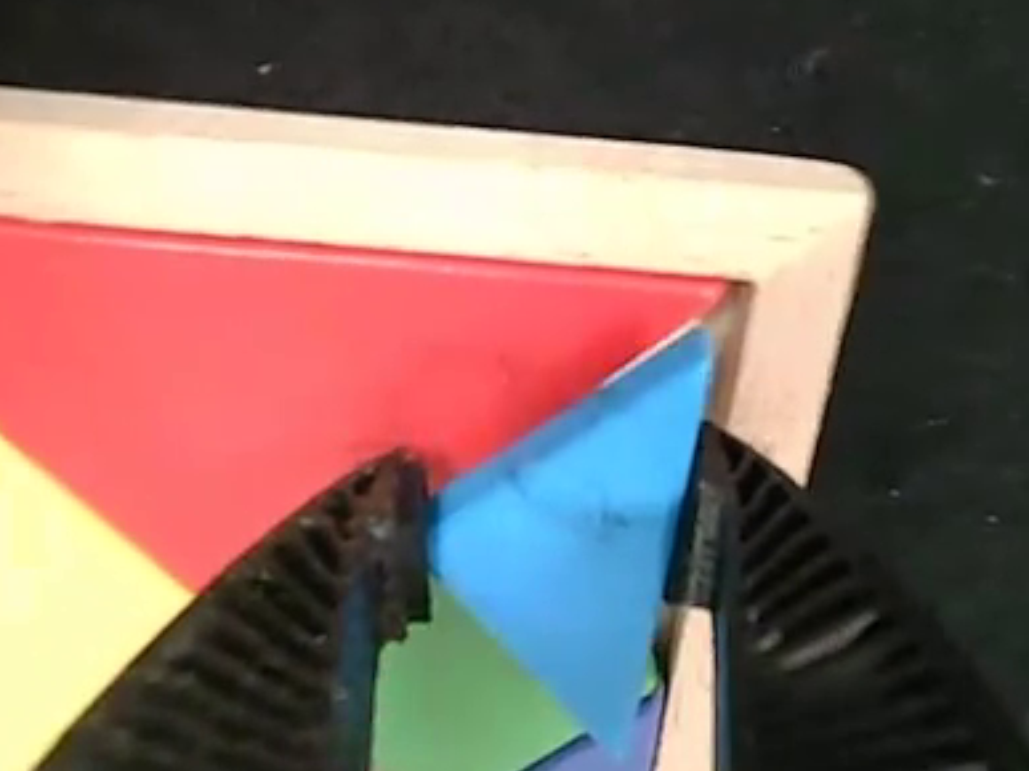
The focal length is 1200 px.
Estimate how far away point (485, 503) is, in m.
0.119
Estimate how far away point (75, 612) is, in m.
0.147
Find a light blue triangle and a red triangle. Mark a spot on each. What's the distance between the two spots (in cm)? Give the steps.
Light blue triangle: at (557, 538), depth: about 12.1 cm
Red triangle: at (195, 381), depth: about 13.1 cm
Gap across the image: about 4.2 cm
Depth gap = 13.1 - 12.1 = 1.0 cm
Distance = sqrt(gap across the image^2 + depth gap^2) = sqrt(4.2^2 + 1.0^2) = 4.3 cm
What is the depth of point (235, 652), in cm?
9.8
